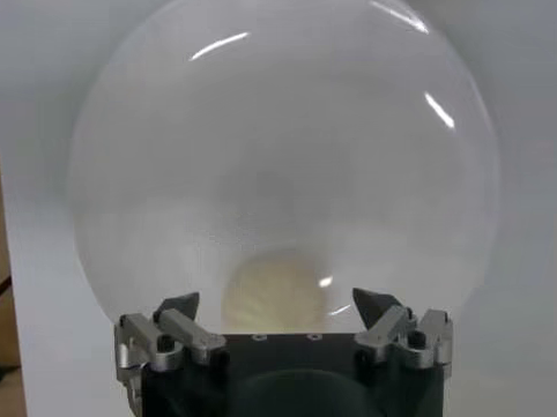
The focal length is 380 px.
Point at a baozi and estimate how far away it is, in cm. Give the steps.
Location: (279, 292)
Endpoints: (224, 293), (325, 293)
Span in the image = 325 - 224 = 101 px
Actual span ~ 8.0 cm
Depth = focal length * actual span / span in the image = 380 * 8.0 / 101 = 30.1 cm
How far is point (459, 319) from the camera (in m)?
0.32
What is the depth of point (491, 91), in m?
0.30
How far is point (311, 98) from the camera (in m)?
0.28
